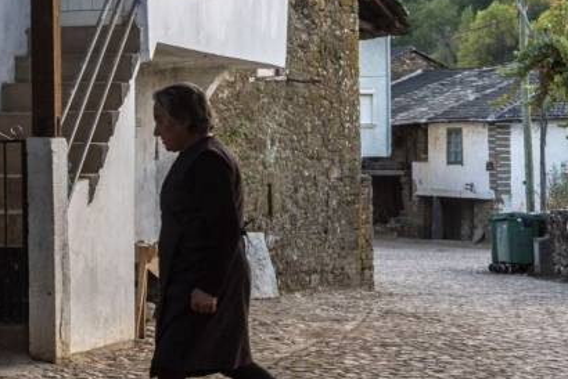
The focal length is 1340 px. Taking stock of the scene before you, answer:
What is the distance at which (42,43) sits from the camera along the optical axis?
32.6 feet

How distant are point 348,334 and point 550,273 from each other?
17.8 metres

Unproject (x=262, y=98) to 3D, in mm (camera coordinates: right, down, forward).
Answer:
(-316, -1334, 19651)

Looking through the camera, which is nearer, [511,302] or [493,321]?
[493,321]

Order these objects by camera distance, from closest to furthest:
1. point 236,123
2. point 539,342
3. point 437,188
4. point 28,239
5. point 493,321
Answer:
point 28,239
point 539,342
point 493,321
point 236,123
point 437,188

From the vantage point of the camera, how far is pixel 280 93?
20.2 meters

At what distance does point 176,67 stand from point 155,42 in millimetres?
2978

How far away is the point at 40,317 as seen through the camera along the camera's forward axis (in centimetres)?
1003

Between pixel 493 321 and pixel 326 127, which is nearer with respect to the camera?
pixel 493 321

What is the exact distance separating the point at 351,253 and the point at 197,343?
16177mm

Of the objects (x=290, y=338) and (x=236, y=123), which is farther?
(x=236, y=123)

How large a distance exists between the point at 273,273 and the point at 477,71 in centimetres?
3826

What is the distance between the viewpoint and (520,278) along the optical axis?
95.8 ft

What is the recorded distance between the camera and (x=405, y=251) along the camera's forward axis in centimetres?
4372

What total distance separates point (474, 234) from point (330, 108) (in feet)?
101

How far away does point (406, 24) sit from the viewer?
87.3 feet

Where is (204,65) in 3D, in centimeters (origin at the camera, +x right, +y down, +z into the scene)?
(-94, -147, 1578)

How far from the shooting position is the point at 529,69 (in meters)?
27.0

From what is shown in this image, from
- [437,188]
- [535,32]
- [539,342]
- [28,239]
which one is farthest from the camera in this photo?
[437,188]

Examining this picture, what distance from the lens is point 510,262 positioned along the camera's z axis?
31.6 metres

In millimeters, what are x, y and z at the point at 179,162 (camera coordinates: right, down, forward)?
(-484, -125, 6172)

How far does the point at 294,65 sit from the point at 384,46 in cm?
2706

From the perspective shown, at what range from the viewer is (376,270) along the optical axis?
30.5m
